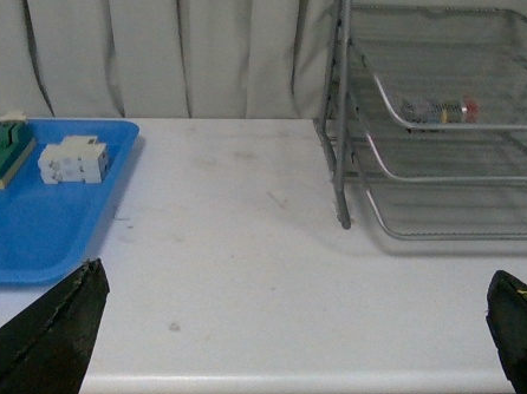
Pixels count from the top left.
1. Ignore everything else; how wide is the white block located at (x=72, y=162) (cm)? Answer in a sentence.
The estimated width of the white block located at (x=72, y=162) is 8.3cm.
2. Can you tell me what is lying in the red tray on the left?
The tray on the left is blue, not red, and it holds a white block and a green-and-cream object.
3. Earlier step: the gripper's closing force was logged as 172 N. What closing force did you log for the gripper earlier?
172 N
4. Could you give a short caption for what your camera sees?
White table with a tray and wire rack
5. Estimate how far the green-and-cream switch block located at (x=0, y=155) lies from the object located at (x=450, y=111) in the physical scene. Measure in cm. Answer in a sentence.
The distance separating the object located at (x=450, y=111) and the green-and-cream switch block located at (x=0, y=155) is roughly 55.0cm.
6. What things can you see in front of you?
I can see a tray holding a white block and a green-and-cream object, a wire rack with a dark, red-ended cylindrical item on it, a white table, and a pale curtain.
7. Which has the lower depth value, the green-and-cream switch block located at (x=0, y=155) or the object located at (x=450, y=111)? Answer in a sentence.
Of the green-and-cream switch block located at (x=0, y=155) and the object located at (x=450, y=111), the camera is closer to the object located at (x=450, y=111).
